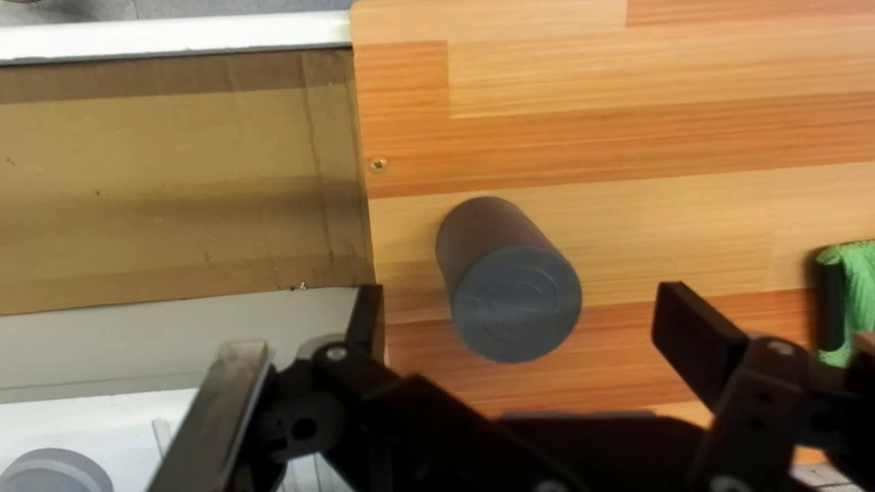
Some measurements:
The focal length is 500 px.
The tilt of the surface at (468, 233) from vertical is 1 deg.
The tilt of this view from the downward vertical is 21 deg.
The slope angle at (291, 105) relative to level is 11 deg.
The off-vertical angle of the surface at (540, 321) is 82 deg.
